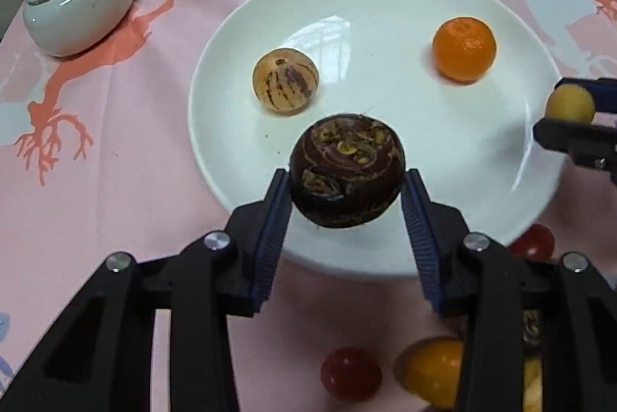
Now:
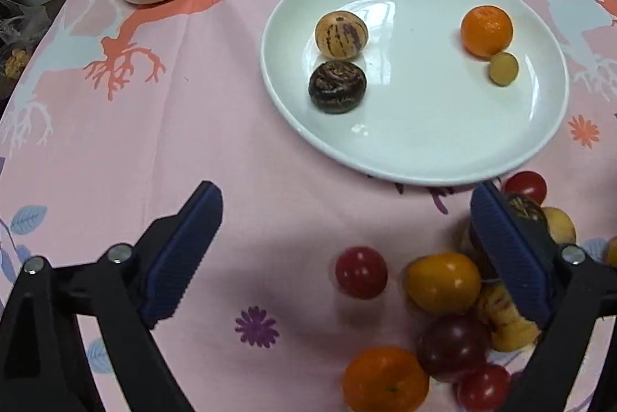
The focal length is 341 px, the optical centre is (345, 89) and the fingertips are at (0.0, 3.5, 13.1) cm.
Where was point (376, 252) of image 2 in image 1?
[363, 351]
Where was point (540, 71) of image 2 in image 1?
[530, 89]
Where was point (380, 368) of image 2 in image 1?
out of view
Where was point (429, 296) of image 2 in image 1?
[432, 391]
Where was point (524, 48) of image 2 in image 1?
[509, 62]
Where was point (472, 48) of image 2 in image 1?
[449, 71]
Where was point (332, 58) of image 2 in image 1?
[277, 112]
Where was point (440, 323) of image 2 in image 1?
out of view
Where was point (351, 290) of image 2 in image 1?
[343, 395]
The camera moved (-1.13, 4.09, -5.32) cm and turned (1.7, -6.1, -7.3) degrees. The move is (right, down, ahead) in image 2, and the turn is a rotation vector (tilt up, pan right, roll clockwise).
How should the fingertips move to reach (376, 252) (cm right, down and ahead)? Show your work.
Match in image 1: (363, 351)
Lens distortion: too large to triangulate
Estimated depth ≈ 17.8 cm
Right of the camera ≈ 1.8 cm
Down from the camera ≈ 9.2 cm
Offset = (right, down, depth) - fingertips = (1.8, 9.2, 17.8) - (0.0, 3.5, 13.1) = (1.8, 5.7, 4.7) cm
Between the fingers? no
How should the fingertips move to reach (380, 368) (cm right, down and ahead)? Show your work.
Match in image 1: out of view, so can't triangulate
Estimated depth ≈ 12.6 cm
Right of the camera ≈ 1.7 cm
Down from the camera ≈ 13.7 cm
Offset = (right, down, depth) - fingertips = (1.7, 13.7, 12.6) - (0.0, 3.5, 13.1) = (1.7, 10.2, -0.5) cm
Between the fingers? no
